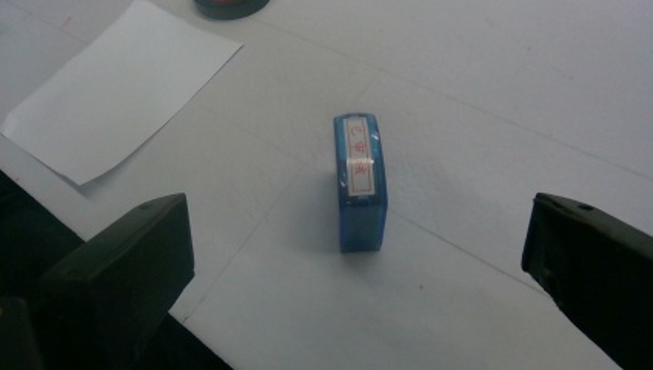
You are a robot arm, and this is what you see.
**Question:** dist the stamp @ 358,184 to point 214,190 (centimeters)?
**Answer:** 10.5 cm.

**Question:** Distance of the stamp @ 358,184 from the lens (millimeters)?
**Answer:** 132 mm.

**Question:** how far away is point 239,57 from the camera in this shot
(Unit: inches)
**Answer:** 10.0 in.

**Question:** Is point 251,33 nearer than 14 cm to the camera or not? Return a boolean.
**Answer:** False

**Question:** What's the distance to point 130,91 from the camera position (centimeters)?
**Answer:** 24.3 cm.

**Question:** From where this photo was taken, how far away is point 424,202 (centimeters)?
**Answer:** 18.8 cm.

